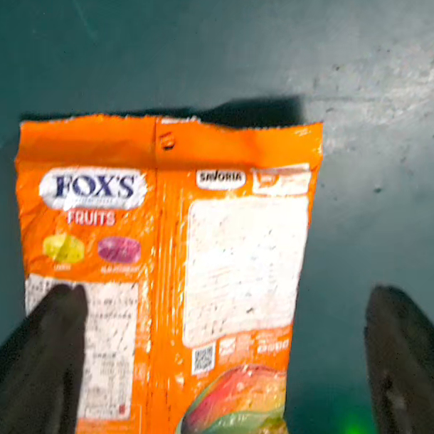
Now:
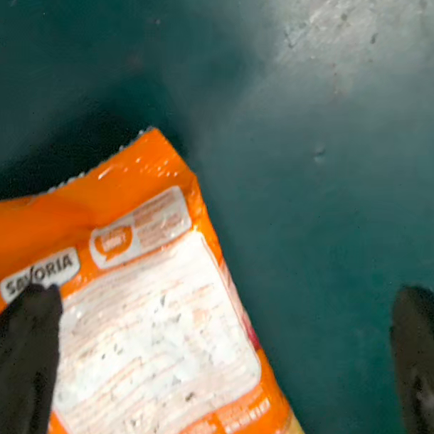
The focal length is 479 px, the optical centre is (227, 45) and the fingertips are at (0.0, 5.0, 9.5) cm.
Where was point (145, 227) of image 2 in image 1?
[286, 179]
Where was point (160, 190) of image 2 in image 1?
[301, 162]
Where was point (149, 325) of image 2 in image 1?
[255, 244]
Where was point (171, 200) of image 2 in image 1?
[303, 171]
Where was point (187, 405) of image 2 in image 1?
[246, 315]
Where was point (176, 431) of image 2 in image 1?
[232, 331]
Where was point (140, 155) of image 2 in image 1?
[306, 133]
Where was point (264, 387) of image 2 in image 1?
[290, 329]
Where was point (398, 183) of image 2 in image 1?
[411, 233]
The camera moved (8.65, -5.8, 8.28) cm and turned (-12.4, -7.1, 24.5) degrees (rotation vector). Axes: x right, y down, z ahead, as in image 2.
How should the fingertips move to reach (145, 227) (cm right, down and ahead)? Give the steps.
In image 1: (286, 179)
Lens distortion: small
With the camera's turn undone = (286, 179) rotated by (12.4, 7.1, -24.5) degrees = (372, 29)
Disparity in x = 372 - 145 = 227 px
Pixels from centre = 372 - 227 = 145 px
Depth = (focal length * move right - pixels from centre * move ahead) / disparity = (479 * 8.65 - 145 * 8.28) / 227 = (4143.35 - 1200.6) / 227 = 2942.75 / 227 = 13.0 cm
Right of the camera ≈ -2.2 cm
Down from the camera ≈ 4.6 cm
From the fingertips = (right, down, depth) - fingertips = (-2.2, 4.6, 13.0) - (0.0, 5.0, 9.5) = (-2.2, -0.4, 3.5) cm
If I closed now, would that point be between the fingertips? no
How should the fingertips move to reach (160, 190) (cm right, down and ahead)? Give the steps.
In image 1: (301, 162)
Lens distortion: small
With the camera's turn undone = (301, 162) rotated by (12.4, 7.1, -24.5) degrees = (380, 7)
Disparity in x = 380 - 160 = 220 px
Pixels from centre = 380 - 227 = 153 px
Depth = (focal length * move right - pixels from centre * move ahead) / disparity = (479 * 8.65 - 153 * 8.28) / 220 = (4143.35 - 1266.84) / 220 = 2876.51 / 220 = 13.1 cm
Right of the camera ≈ -1.8 cm
Down from the camera ≈ 3.7 cm
From the fingertips = (right, down, depth) - fingertips = (-1.8, 3.7, 13.1) - (0.0, 5.0, 9.5) = (-1.8, -1.3, 3.6) cm
If I closed now, would that point be between the fingertips? no
